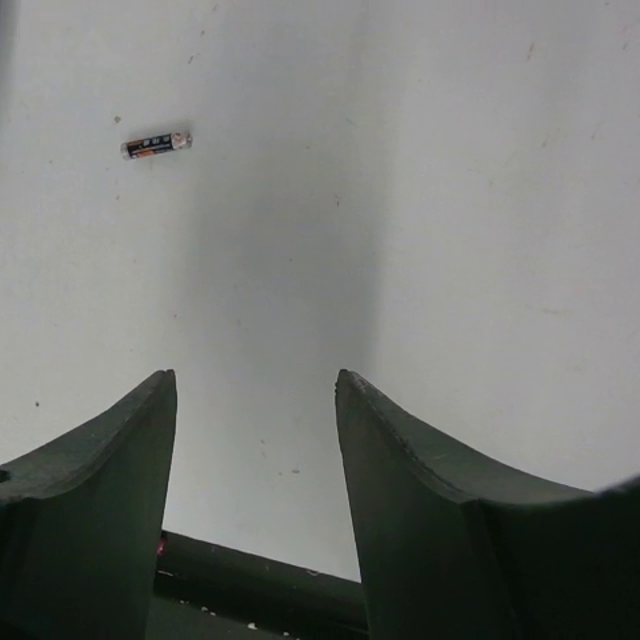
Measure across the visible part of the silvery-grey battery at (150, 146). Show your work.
True size ≈ 4.3 cm
Endpoints: (121, 152), (191, 138)
Apparent size = √((191 − 121)² + (152 − 138)²) = 71 px
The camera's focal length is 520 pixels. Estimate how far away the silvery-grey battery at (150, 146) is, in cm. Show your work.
Distance from the camera = focal length × true size ÷ apparent size = 520 × 4.3 ÷ 71 = 31.5 cm
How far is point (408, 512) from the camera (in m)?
0.08
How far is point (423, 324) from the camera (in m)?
0.28
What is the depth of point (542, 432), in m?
0.27
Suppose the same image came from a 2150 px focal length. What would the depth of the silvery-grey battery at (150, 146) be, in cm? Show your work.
Distance from the camera = focal length × true size ÷ apparent size = 2150 × 4.3 ÷ 71 = 130.2 cm
